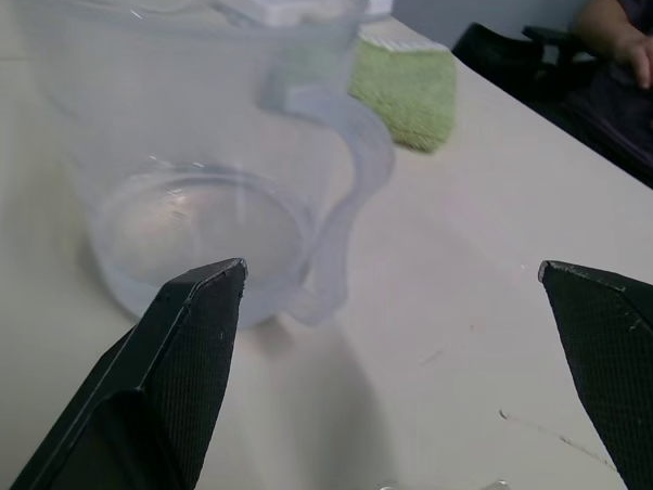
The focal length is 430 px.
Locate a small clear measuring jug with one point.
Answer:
(210, 181)

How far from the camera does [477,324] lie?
18.3 cm

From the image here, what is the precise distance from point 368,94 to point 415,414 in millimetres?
209

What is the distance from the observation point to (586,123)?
0.765 metres

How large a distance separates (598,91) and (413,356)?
84.1cm

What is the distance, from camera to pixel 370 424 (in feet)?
0.466

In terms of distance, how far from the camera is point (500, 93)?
0.416 meters

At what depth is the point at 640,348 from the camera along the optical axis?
6.8cm

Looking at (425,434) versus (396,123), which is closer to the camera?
(425,434)

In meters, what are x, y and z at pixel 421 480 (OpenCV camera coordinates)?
(0.030, 0.074, 0.132)

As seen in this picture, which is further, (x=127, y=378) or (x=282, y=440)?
(x=282, y=440)

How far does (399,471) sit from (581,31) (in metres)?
1.014

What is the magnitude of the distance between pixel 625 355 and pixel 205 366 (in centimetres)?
7.2

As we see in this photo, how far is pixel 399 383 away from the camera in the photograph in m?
0.156

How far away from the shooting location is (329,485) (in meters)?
0.125

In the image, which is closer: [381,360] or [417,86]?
[381,360]

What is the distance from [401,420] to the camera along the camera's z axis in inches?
5.74

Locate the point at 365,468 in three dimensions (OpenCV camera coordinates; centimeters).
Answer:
(1.2, 7.0, 13.1)
